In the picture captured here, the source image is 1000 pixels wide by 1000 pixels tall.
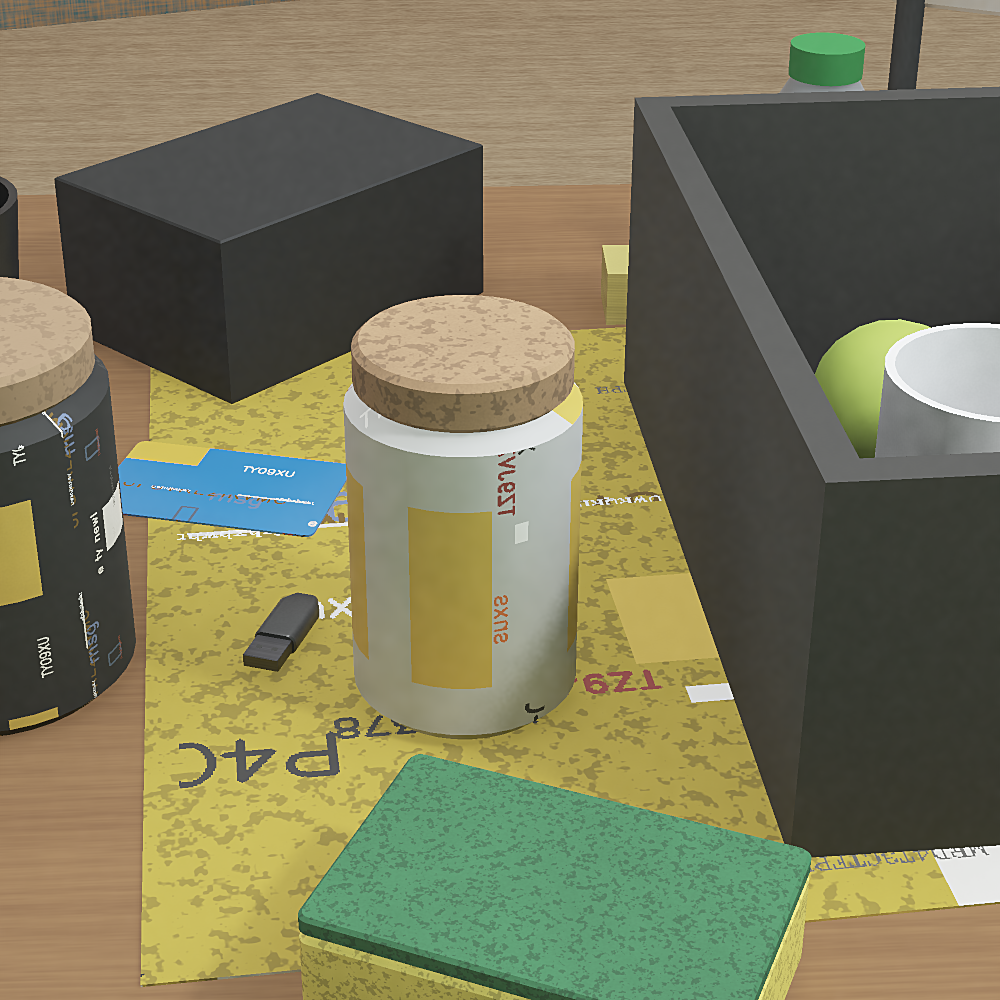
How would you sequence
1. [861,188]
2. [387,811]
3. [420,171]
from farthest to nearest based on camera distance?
[420,171], [861,188], [387,811]

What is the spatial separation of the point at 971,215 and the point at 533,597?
11.85 inches

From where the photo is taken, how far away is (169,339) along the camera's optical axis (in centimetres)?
81.1

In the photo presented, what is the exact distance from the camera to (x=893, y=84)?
201.6 centimetres

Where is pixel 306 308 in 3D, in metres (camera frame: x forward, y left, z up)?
(0.813, 0.078, 0.078)

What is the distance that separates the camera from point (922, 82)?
3641 mm

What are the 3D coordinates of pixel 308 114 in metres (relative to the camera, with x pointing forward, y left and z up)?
(0.893, 0.085, 0.171)

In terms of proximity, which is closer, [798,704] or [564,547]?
[798,704]

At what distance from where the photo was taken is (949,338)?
0.640 meters

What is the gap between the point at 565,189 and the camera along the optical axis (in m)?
1.010

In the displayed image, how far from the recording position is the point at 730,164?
30.07 inches

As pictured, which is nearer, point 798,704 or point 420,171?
point 798,704

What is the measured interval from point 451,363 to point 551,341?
0.104 ft

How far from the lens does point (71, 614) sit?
59.6cm

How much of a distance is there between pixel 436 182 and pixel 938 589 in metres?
0.389

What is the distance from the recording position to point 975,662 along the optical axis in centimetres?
53.2

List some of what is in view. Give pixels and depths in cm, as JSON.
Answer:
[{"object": "box", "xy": [269, 239], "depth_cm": 78.4}, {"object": "USB stick", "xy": [282, 632], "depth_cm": 64.4}]

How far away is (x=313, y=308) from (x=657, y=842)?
14.39 inches
